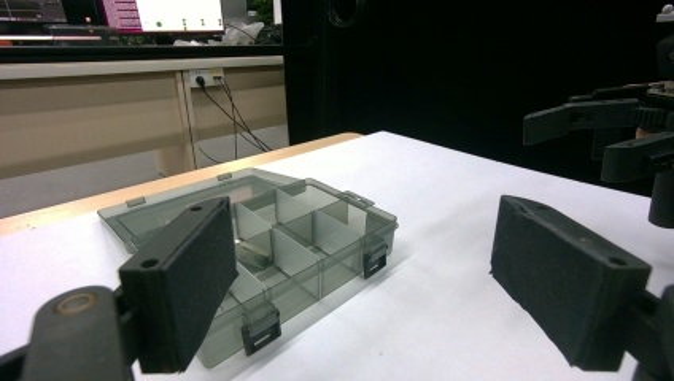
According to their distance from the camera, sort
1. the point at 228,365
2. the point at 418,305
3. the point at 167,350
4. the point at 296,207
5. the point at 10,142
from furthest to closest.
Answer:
the point at 10,142, the point at 296,207, the point at 418,305, the point at 228,365, the point at 167,350

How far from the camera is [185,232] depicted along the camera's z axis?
68mm

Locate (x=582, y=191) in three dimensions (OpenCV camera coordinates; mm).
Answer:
(358, 1, 500)

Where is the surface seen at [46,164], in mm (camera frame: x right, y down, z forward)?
(-721, -66, 849)

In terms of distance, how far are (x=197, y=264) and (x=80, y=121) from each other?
1.023 metres

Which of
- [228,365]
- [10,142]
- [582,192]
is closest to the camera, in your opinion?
[228,365]

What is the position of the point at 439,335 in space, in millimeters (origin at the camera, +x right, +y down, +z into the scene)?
(75, 106, 251)

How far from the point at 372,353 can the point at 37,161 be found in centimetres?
98.7

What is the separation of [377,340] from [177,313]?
211 mm

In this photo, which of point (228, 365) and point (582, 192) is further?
point (582, 192)

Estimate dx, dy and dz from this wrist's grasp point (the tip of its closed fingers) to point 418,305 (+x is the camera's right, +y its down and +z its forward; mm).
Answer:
(56, 85, 164)

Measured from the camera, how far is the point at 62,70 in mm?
790

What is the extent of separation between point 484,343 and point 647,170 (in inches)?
5.93

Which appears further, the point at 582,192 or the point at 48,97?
the point at 48,97

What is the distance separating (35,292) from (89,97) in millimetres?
752

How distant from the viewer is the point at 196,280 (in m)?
0.070

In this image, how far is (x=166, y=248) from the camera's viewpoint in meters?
0.062

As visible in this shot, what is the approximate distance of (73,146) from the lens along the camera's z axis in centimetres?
87.8

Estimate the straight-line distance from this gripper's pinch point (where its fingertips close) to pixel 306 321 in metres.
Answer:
0.176

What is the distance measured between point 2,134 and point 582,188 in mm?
1179

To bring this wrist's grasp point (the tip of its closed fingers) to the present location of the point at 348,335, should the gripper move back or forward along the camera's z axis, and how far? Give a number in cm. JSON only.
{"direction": "forward", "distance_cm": 13.6}

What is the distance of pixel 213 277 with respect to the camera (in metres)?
0.078

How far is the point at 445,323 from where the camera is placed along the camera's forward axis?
262 millimetres

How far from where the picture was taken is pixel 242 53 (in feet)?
3.547

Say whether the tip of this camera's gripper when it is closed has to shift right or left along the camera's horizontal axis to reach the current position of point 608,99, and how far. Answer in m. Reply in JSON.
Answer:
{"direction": "right", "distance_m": 0.211}

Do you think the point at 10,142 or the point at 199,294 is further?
the point at 10,142

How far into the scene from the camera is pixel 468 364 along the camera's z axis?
229mm
